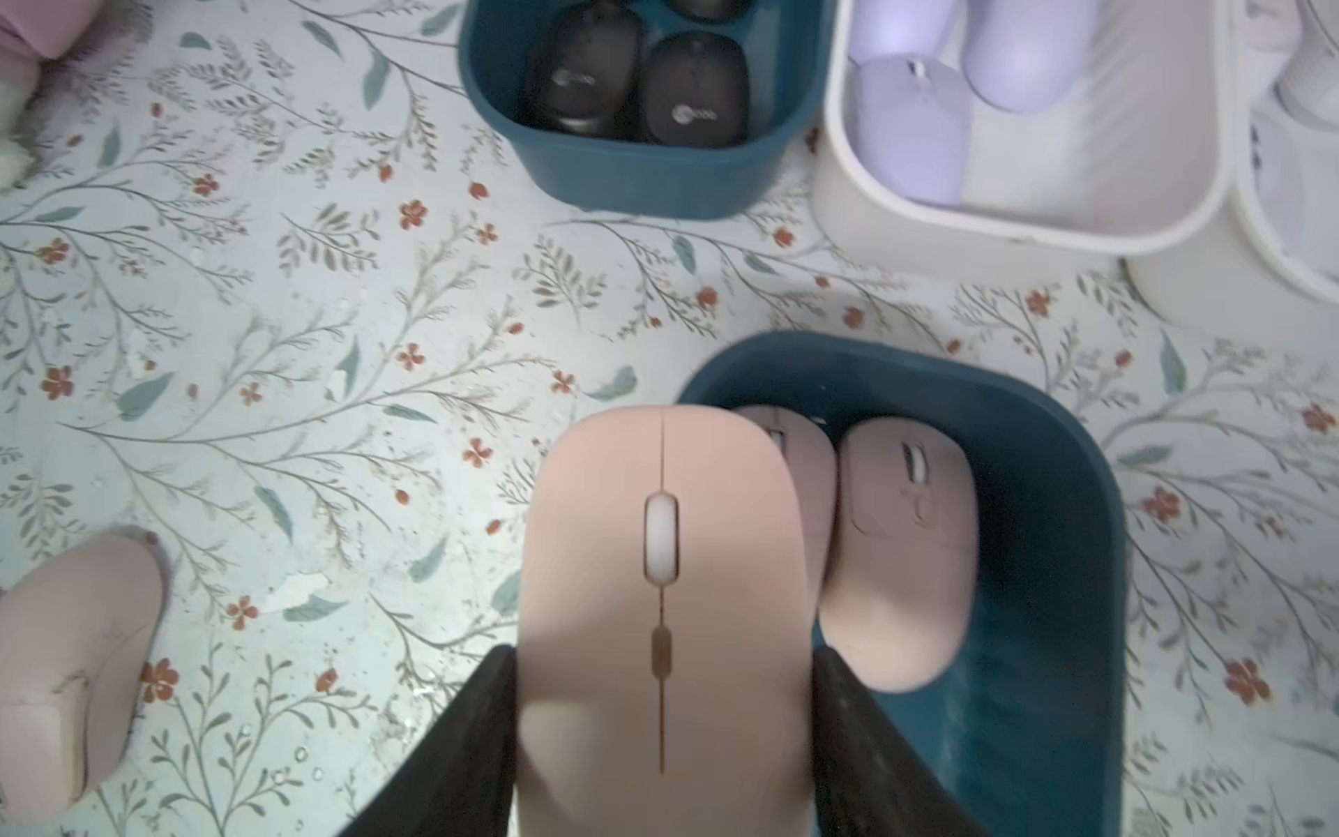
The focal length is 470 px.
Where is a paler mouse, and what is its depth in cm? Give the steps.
Position in the image: (667, 620)
Edge pixels: (519, 621), (812, 621)
Span in the image = 812 - 519 = 293 px
Actual span: about 5.5 cm
Distance from the camera = focal length * actual span / span in the image = 470 * 5.5 / 293 = 8.8 cm
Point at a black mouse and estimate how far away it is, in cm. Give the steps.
Position in the image: (694, 74)
Edge pixels: (640, 89), (748, 89)
Span in the image = 748 - 640 = 108 px
Actual span: about 6.0 cm
Distance from the camera = focal length * actual span / span in the image = 470 * 6.0 / 108 = 26.1 cm
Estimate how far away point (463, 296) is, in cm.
26.1
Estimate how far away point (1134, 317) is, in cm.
24.8
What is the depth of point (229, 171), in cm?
28.0
